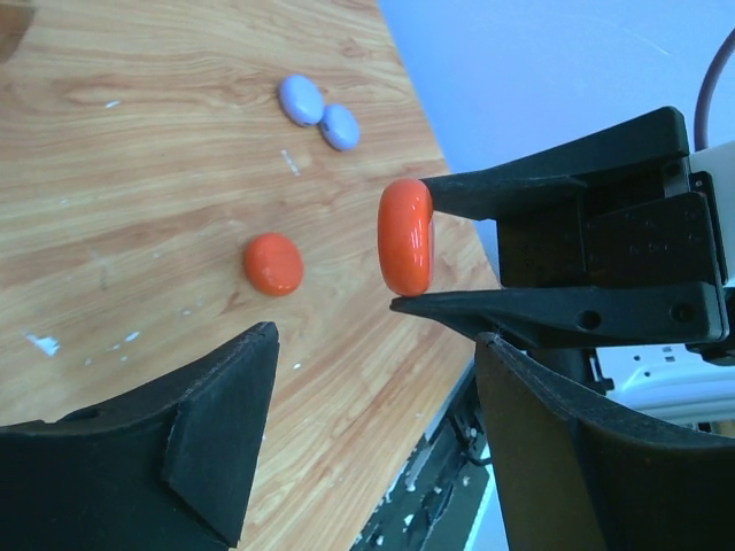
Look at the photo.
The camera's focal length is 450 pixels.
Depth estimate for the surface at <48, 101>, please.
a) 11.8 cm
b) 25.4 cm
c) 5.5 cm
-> b)
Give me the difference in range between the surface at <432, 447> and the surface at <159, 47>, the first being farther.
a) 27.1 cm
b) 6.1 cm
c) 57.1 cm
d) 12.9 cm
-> d)
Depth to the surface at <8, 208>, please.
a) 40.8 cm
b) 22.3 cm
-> b)
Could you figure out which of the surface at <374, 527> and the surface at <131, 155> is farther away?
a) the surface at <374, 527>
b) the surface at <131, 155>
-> a)
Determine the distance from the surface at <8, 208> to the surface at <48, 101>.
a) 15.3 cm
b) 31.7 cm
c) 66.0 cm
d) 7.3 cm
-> d)
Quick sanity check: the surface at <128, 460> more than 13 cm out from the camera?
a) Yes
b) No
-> b)
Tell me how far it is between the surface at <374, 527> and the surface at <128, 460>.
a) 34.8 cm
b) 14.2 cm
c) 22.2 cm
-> a)
